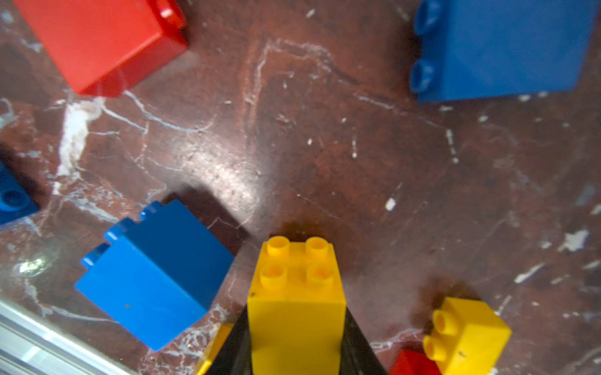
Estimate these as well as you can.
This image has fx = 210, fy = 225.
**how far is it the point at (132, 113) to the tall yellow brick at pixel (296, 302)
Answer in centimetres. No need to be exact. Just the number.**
10

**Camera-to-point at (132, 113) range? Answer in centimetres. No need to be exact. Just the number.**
9

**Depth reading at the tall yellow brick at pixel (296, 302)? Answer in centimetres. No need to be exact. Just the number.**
7

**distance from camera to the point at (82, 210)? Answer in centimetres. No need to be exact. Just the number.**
10

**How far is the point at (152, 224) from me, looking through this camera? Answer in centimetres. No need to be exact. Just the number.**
8

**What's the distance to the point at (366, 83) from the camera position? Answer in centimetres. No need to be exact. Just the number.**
8

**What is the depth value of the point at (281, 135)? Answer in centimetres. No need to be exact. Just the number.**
9

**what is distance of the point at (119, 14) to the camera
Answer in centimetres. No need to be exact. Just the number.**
7

